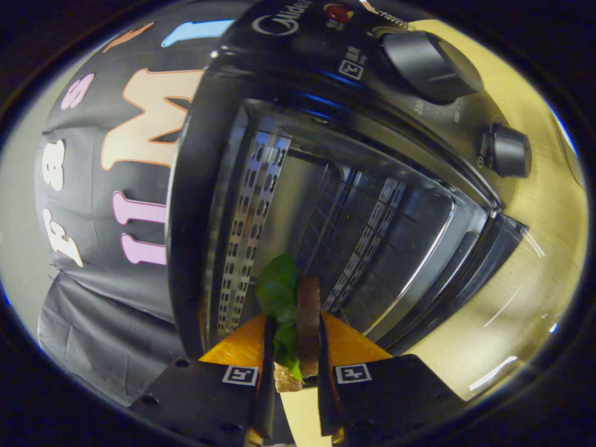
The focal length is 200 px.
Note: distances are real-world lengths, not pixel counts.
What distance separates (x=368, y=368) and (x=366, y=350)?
0.023 metres

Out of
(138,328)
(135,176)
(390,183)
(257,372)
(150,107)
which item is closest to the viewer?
(257,372)

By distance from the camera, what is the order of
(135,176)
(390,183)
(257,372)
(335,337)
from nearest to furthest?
(257,372)
(335,337)
(390,183)
(135,176)

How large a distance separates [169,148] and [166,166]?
0.195 feet

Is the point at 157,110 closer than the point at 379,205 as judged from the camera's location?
No

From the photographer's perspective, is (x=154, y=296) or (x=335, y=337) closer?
(x=335, y=337)

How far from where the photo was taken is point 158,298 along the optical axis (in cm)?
61.5

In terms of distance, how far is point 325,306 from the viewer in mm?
243

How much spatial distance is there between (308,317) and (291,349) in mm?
27

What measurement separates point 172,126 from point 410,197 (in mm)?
552

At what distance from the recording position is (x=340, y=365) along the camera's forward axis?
6.6cm

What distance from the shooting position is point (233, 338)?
0.308 ft

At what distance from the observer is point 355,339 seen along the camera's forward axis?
0.295ft

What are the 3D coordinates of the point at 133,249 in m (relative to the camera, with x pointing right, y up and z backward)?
(-0.564, -0.094, -0.527)

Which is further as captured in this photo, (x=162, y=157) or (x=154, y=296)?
(x=154, y=296)

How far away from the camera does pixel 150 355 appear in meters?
0.455

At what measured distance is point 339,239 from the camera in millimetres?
243

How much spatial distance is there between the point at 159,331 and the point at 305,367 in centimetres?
85.3

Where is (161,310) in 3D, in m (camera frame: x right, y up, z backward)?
(-0.564, -0.404, -0.629)

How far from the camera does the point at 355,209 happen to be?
22.5 centimetres

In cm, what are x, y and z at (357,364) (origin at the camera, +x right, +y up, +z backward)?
(2.5, -6.5, -6.1)

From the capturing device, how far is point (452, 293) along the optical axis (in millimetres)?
112

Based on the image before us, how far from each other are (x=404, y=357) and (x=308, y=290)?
0.078m
